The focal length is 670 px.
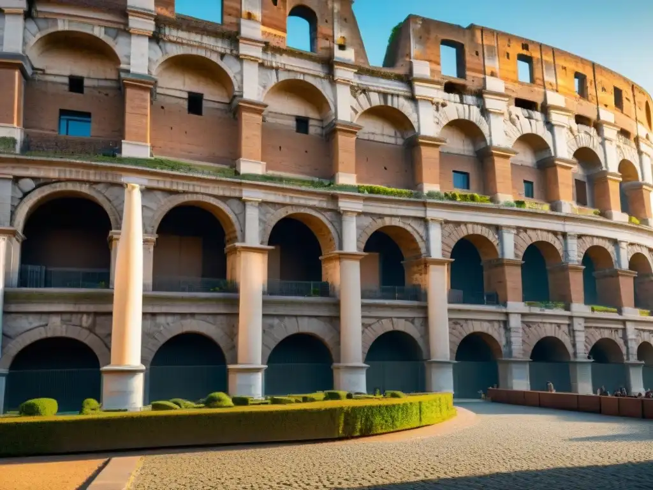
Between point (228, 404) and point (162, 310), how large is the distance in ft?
26.6

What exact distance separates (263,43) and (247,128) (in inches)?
173

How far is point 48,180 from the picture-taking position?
25.9m

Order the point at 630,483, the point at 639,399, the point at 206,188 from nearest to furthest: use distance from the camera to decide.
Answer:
1. the point at 630,483
2. the point at 639,399
3. the point at 206,188

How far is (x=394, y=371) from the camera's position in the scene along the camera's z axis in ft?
106

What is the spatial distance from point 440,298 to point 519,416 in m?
9.11

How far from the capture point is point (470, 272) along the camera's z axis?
124 ft

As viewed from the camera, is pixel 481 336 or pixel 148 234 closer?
pixel 148 234

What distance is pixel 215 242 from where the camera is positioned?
1226 inches

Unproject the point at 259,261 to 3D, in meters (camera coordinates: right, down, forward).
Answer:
(-2.87, 0.72, 28.69)

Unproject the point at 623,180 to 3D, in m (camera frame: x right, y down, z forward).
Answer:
(19.51, -4.20, 44.06)

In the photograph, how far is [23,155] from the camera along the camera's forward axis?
25531mm

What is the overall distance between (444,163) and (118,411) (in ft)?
78.4

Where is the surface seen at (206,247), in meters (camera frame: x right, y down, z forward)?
(-5.50, 0.10, 30.91)

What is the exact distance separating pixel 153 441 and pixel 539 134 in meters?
29.8

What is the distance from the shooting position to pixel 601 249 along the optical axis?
38719 mm

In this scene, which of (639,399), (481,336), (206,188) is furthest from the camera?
(481,336)

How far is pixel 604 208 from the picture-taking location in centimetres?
4050

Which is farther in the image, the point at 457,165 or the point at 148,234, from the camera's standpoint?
the point at 457,165

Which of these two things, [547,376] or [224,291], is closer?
[224,291]

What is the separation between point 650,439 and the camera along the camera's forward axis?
17.4m

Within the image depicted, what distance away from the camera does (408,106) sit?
34844mm

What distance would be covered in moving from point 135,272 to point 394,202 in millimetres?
13394
